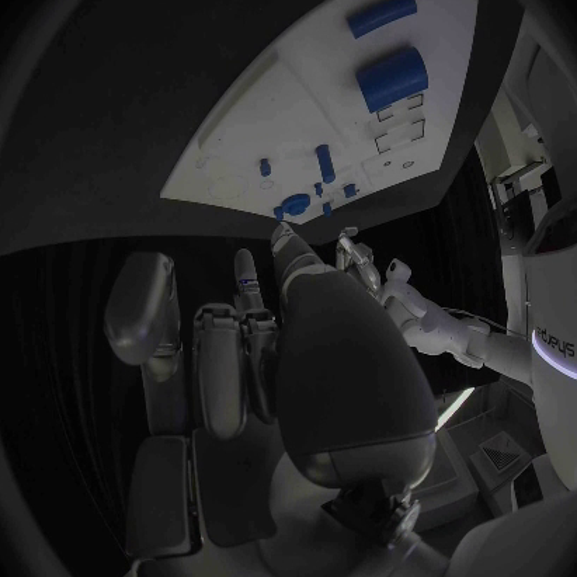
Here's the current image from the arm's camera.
[request] Give me the range from the camera to the spot at pixel column 433, row 190.
[reply] Approx. 43.4 cm
[request] How far is the spot at pixel column 371, row 215 located from the spot at pixel column 332, row 200?
[reply] Approx. 26.1 cm
[request] What's the camera depth reading for the spot at pixel column 385, row 162?
[reply] Approx. 26.9 cm
[request] The spot at pixel column 301, row 176 closer than the spot at pixel column 332, row 200? Return a boolean.
[reply] True
[request] Is distance camera to the spot at pixel column 371, row 215 smaller than 30 cm? Return a boolean.
[reply] False
